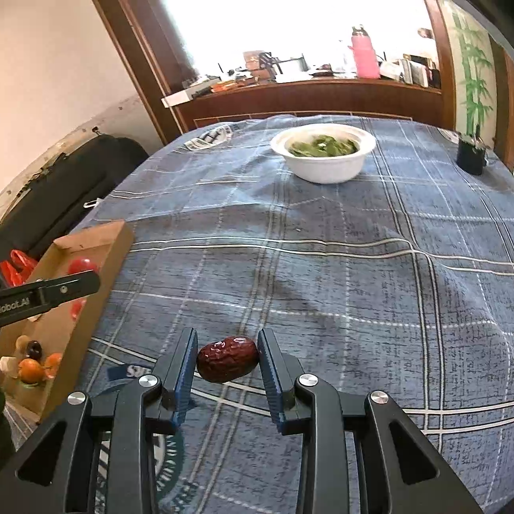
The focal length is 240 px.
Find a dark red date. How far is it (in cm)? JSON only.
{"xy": [227, 358], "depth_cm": 11.5}
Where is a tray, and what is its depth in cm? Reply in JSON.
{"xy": [109, 253], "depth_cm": 29.3}
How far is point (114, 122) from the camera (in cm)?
124.4
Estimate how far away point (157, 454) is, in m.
0.146
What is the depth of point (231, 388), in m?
0.171
